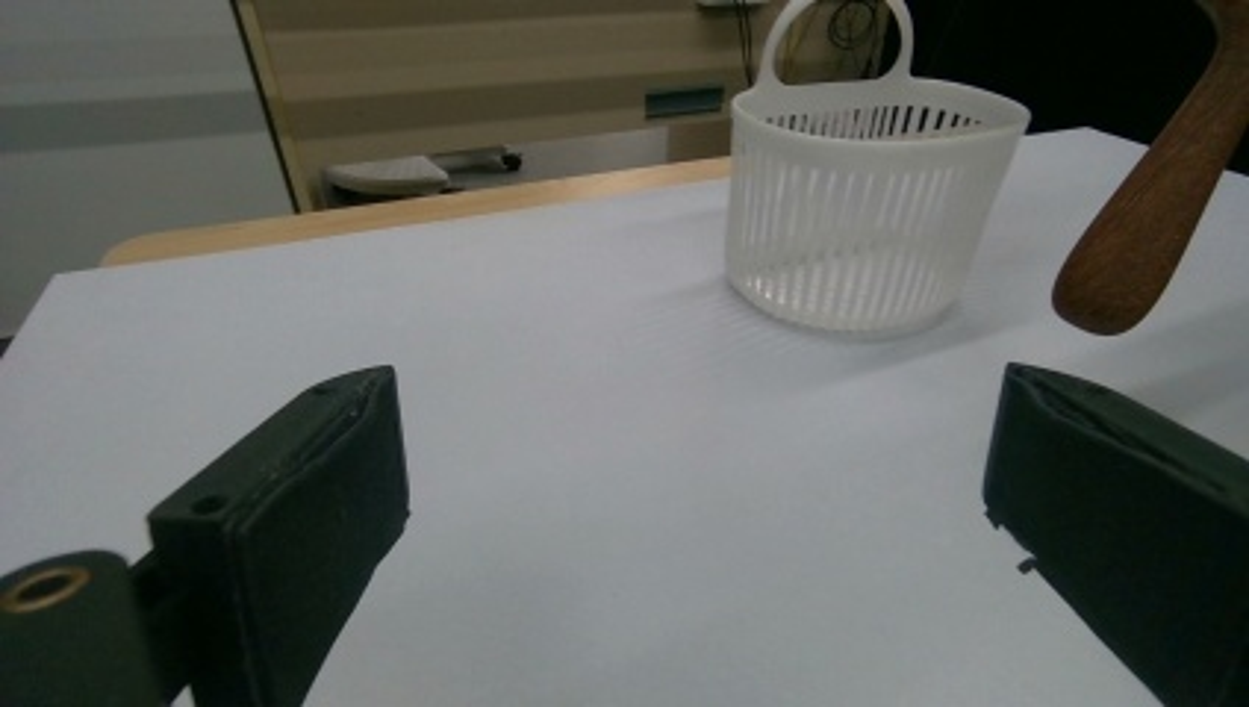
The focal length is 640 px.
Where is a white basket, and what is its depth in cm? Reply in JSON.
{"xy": [870, 157], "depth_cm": 25.0}
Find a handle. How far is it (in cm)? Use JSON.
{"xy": [761, 81], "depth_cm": 30.0}
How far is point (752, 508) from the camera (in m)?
0.22
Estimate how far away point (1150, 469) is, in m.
0.07
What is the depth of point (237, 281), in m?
0.34
